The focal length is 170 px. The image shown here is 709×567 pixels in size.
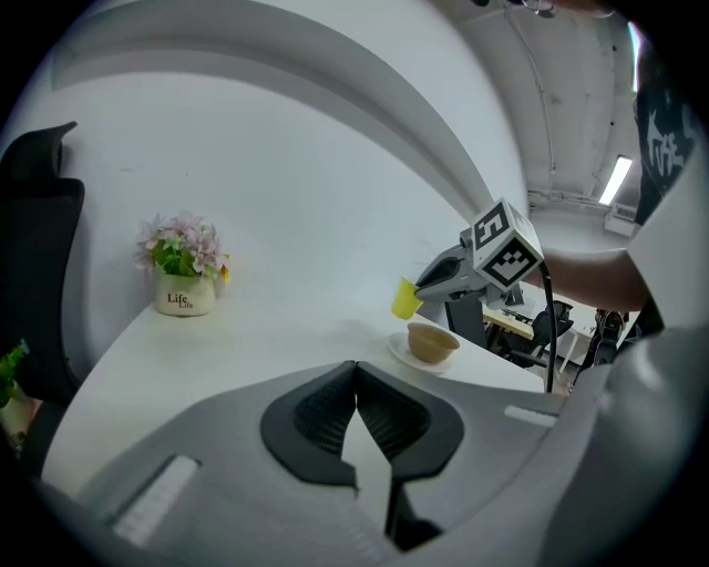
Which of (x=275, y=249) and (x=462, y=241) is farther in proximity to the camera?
(x=275, y=249)

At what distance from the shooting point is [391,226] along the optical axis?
1.991 feet

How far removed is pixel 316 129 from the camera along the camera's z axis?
363mm

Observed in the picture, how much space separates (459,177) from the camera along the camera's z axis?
28.11 inches

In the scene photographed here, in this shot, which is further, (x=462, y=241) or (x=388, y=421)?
(x=462, y=241)

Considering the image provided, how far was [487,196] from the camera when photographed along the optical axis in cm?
76.9

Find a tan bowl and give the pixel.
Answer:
(433,341)

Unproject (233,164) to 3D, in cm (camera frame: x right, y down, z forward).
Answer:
(-28.6, -27.8, 29.6)

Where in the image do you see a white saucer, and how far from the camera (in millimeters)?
(402, 352), 319 millimeters

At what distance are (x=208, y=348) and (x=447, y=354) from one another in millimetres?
415

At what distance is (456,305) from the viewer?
72.7 cm

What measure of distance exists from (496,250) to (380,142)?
55.8cm

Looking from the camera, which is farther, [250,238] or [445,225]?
[445,225]

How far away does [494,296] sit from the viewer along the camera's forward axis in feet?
0.601

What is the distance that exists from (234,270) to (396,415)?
1.500ft

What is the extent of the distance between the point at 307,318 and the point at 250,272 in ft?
0.636

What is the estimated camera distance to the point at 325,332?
34.7 cm

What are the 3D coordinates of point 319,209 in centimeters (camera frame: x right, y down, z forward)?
(-9.8, -20.5, 44.9)

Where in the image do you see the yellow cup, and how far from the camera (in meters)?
(404,298), 0.299 meters

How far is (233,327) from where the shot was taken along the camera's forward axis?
0.883 feet
